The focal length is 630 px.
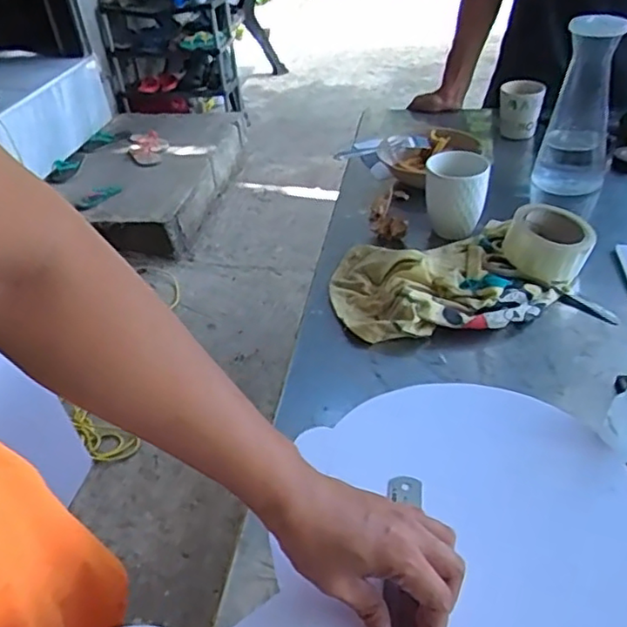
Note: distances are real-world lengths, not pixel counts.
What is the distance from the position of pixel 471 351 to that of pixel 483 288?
3.03 inches

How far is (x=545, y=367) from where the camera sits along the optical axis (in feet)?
2.271

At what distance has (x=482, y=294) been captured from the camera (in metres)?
0.741

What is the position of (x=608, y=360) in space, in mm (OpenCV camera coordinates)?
(317, 51, 683)

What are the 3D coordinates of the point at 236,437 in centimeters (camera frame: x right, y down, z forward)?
(-5.0, 8.1, 40.9)

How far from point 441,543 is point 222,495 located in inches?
42.82

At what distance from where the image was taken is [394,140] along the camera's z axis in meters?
1.044

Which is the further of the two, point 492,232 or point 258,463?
point 492,232

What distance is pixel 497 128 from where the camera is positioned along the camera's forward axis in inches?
47.17

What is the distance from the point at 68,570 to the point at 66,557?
1.5cm

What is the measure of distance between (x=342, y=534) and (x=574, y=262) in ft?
1.671

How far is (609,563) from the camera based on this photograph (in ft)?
1.624

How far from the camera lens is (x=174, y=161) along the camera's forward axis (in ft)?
8.821

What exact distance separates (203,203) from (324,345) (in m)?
1.872

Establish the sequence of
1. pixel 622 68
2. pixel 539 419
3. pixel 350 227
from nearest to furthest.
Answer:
pixel 539 419
pixel 350 227
pixel 622 68

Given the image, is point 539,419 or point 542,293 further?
point 542,293

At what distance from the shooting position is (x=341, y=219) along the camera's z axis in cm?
98.7

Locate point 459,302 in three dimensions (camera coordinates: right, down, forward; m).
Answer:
(0.172, -0.013, 0.744)

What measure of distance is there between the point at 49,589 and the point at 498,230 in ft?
2.244

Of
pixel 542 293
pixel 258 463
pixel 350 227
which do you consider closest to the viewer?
pixel 258 463

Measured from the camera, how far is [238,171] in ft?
9.234

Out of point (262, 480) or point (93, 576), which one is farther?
point (93, 576)

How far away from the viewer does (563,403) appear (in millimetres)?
642
